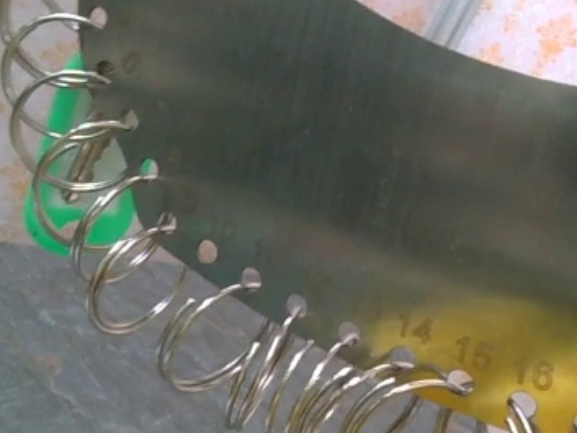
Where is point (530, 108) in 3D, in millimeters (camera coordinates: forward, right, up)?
(104, 41, 18)

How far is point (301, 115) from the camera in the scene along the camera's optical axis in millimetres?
122

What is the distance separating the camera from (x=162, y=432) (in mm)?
466

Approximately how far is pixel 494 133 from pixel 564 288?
0.095 ft

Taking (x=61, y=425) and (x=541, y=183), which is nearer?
(x=541, y=183)

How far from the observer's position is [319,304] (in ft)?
0.40

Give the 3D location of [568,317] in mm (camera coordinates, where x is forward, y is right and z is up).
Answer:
(101, 47, -17)

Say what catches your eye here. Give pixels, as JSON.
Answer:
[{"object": "green-headed key", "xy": [64, 193]}]

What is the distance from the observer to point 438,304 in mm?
111

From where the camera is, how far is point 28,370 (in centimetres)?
47.0

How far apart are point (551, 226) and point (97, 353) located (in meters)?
0.47

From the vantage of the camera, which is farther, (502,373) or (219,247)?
(219,247)

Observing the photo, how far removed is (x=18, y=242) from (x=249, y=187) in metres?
0.55

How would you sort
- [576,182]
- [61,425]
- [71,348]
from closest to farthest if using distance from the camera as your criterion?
[576,182], [61,425], [71,348]

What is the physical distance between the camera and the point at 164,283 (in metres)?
0.67

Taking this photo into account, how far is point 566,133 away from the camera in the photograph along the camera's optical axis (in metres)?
0.10

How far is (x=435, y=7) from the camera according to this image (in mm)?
809
